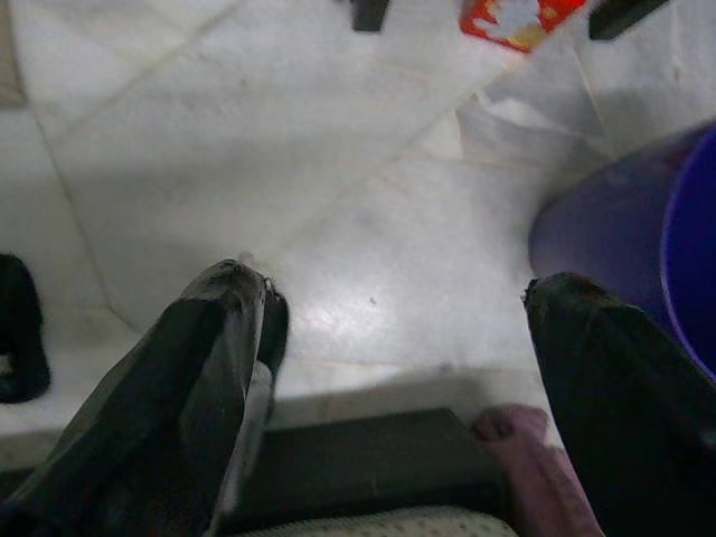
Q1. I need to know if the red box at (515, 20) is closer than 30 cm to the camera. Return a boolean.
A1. False

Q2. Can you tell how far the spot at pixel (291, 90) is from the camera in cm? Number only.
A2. 60.5

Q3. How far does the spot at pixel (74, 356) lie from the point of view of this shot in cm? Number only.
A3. 59.1

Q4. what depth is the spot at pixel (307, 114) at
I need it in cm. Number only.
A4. 60.9

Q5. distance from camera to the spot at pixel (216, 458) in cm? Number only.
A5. 7.1

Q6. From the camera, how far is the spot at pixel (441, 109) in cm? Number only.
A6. 63.0

